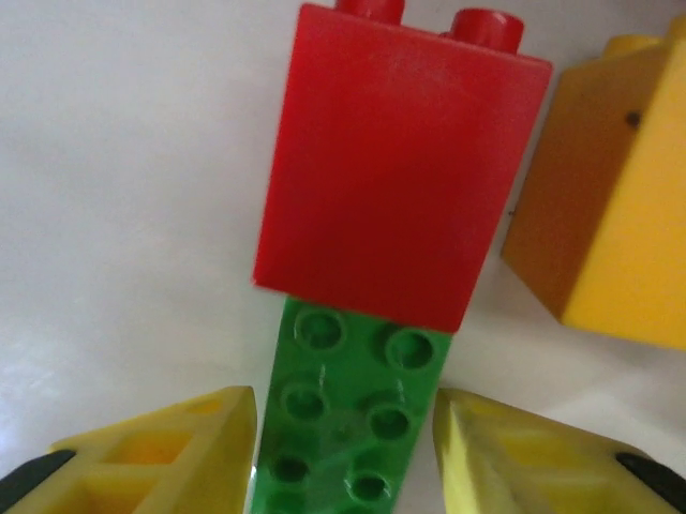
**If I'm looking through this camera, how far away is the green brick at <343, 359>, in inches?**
It's about 2.9 inches away.

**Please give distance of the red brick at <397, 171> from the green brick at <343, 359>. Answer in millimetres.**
Best guess: 35 millimetres.

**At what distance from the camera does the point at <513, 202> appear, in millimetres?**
I'd say 87 millimetres.

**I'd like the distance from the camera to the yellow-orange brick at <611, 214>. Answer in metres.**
Around 0.055 metres.

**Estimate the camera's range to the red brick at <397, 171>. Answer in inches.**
2.2 inches.

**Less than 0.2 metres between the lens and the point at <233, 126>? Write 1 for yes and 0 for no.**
1

